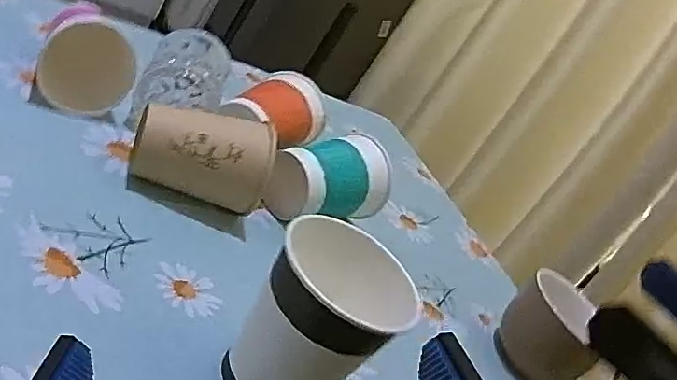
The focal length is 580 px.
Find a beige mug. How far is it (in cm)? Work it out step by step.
Location: (197, 152)
Endpoints: (136, 136), (271, 173)
Span in pixels = sqrt((271 - 136)**2 + (173 - 136)**2) = 140 px
Physical span ~ 9.3 cm
Depth = focal length * physical span / span in pixels = 580 * 9.3 / 140 = 38.5 cm
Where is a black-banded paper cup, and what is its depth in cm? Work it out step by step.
Location: (327, 338)
Endpoints: (258, 297), (373, 354)
Span in pixels = sqrt((373 - 258)**2 + (354 - 297)**2) = 128 px
Physical span ~ 5.9 cm
Depth = focal length * physical span / span in pixels = 580 * 5.9 / 128 = 26.7 cm
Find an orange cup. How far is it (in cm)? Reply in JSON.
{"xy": [290, 102], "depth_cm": 49.3}
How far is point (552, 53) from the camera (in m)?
1.079
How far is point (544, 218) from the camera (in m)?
1.033
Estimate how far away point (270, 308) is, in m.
0.261
